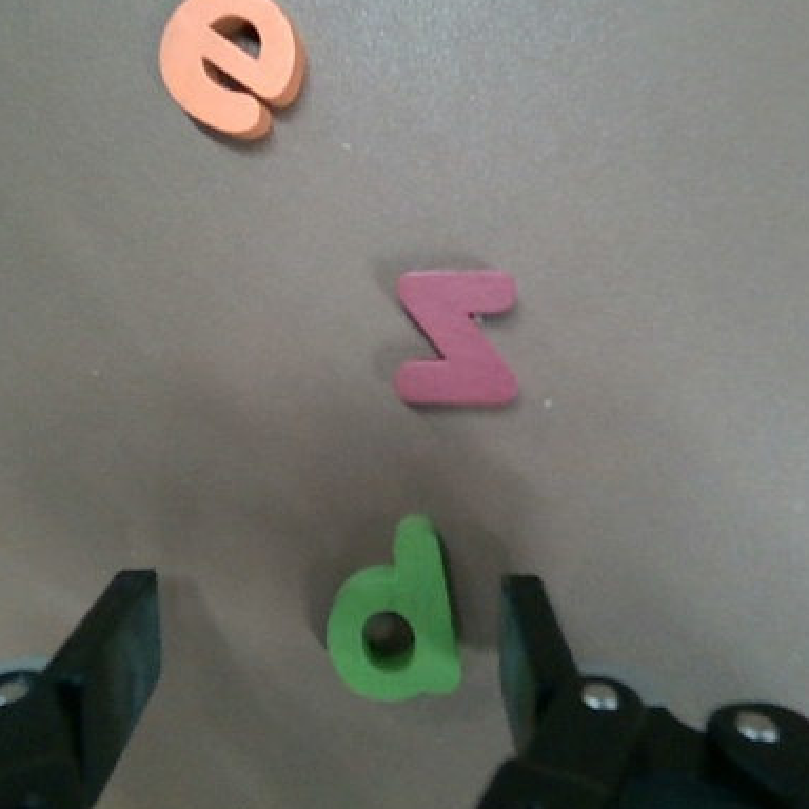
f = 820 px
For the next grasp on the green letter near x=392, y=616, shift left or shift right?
Right
